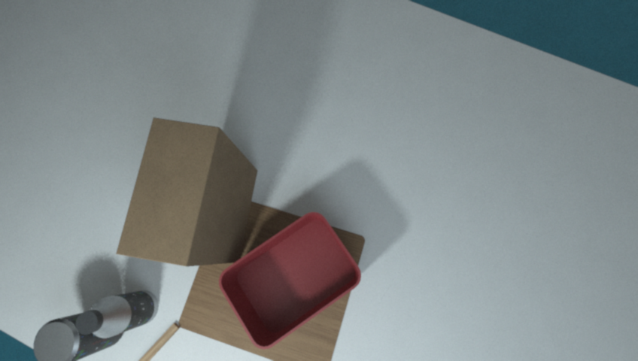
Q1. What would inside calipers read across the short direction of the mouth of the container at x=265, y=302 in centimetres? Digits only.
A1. 12

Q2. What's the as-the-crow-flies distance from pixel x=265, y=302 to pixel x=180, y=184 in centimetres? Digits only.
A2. 29

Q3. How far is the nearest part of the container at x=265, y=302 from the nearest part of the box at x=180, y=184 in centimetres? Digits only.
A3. 1

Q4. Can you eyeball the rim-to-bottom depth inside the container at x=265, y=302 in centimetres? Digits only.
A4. 9

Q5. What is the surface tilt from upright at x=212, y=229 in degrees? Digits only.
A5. 0

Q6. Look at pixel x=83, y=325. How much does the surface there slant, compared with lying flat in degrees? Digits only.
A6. 0

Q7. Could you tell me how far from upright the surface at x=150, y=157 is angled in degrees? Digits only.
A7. 90

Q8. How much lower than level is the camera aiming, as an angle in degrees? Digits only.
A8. 78

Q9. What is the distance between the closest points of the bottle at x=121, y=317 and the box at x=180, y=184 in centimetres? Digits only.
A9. 9

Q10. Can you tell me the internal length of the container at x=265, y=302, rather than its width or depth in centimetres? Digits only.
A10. 18

